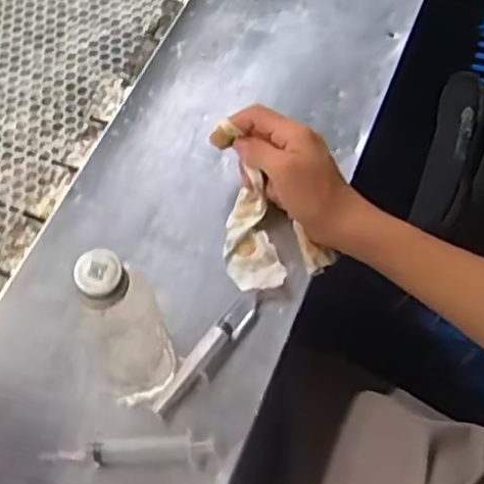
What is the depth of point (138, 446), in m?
0.49
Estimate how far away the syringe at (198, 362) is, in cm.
52.7
